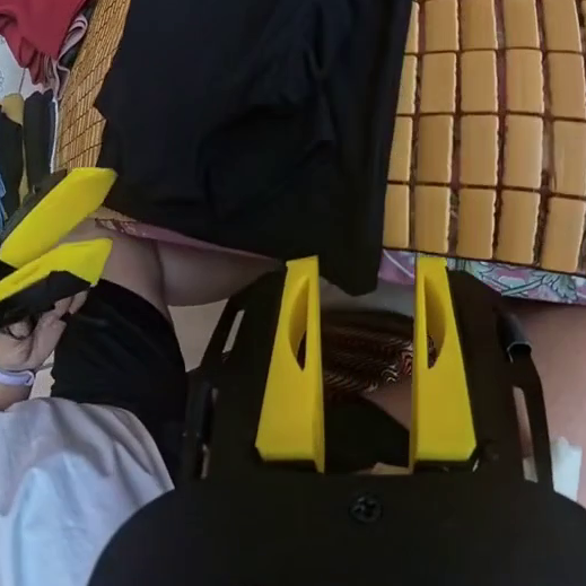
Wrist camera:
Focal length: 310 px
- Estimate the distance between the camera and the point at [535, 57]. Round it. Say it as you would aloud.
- ten centimetres
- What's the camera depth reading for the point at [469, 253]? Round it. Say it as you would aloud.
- fifteen centimetres
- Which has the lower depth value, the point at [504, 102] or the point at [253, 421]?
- the point at [253, 421]
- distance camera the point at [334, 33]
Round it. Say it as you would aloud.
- sixteen centimetres
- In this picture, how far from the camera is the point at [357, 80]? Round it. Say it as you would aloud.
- sixteen centimetres
